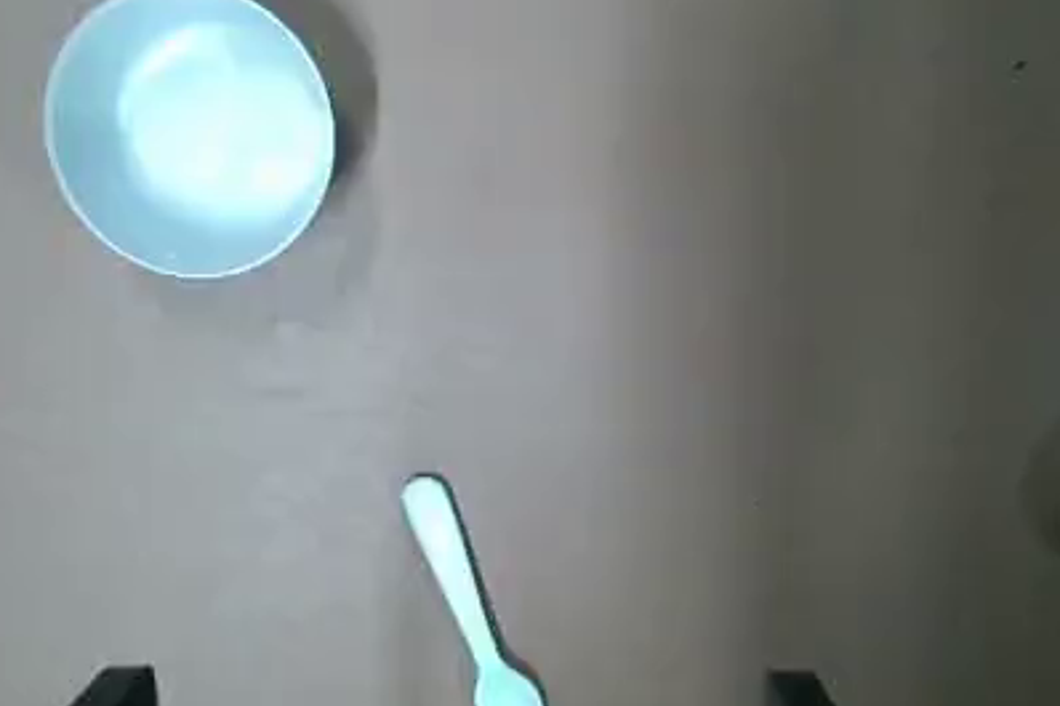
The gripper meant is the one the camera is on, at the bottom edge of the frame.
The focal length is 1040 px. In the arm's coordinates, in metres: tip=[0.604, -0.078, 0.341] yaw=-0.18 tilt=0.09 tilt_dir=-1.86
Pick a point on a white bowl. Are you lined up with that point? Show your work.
White bowl: pixel (187, 113)
Spot straight below the gripper: (522, 306)
Gap right in the image ≈ -0.147 m
Gap up in the image ≈ 0.088 m
Image right, in the arm's axes = (cos(yaw), sin(yaw)) = (cos(-0.18), sin(-0.18)) = (0.984, -0.179)
Image up, in the arm's axes = (-sin(yaw), cos(yaw)) = (0.179, 0.984)
Move = gap right × image right + gap up × image up = -0.147 × (0.984, -0.179) + 0.088 × (0.179, 0.984) = (-0.129, 0.113) m
Target = tip + move = (0.604, -0.078) + (-0.129, 0.113) = (0.475, 0.035) m
Distance to move = √((-0.129)² + 0.113²) = 0.171 m
Lined up (within 0.02 m)? 0.171 ≥ 0.02, so no
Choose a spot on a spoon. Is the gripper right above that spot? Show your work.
Spoon: pixel (507, 699)
Spot straight below the gripper: (522, 306)
Gap right in the image ≈ -0.008 m
Gap up in the image ≈ -0.202 m
Image right, in the arm's axes = (cos(yaw), sin(yaw)) = (cos(-0.18), sin(-0.18)) = (0.984, -0.179)
Image up, in the arm's axes = (-sin(yaw), cos(yaw)) = (0.179, 0.984)
Move = gap right × image right + gap up × image up = -0.008 × (0.984, -0.179) + (-0.202) × (0.179, 0.984) = (-0.044, -0.197) m
Target = tip + move = (0.604, -0.078) + (-0.044, -0.197) = (0.560, -0.275) m
Distance to move = √((-0.044)² + (-0.197)²) = 0.202 m
Lined up (within 0.02 m)? 0.202 ≥ 0.02, so no
